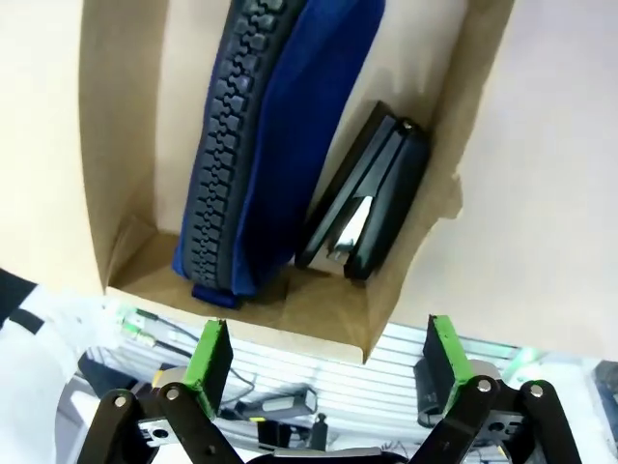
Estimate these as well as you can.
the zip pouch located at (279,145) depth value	155 mm
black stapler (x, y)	(364,208)
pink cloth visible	0
